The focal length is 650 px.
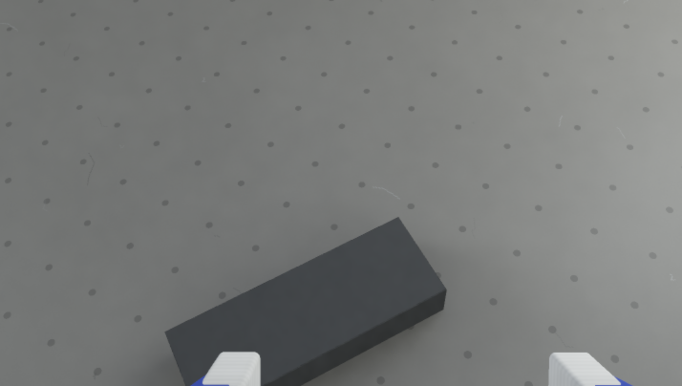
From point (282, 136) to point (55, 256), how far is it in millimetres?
123

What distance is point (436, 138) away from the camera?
1.073 ft

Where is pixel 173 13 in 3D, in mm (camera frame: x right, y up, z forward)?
(-100, 107, 390)

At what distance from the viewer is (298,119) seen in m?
0.34

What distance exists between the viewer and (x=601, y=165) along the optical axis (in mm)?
311

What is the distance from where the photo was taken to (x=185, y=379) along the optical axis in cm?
24.7

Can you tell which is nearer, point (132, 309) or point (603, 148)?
point (132, 309)

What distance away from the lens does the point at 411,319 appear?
0.875ft

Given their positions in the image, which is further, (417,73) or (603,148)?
(417,73)

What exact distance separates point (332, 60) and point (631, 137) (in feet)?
0.53

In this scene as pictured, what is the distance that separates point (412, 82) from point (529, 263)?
0.12m

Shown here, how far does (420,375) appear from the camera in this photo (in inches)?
10.36

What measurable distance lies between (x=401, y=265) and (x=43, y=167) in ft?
0.64

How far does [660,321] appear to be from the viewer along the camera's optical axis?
0.27 m

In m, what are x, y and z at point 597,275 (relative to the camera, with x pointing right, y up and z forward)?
(0.113, -0.036, 0.281)

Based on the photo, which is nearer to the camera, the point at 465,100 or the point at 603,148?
the point at 603,148

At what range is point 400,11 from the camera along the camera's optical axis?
1.239 feet
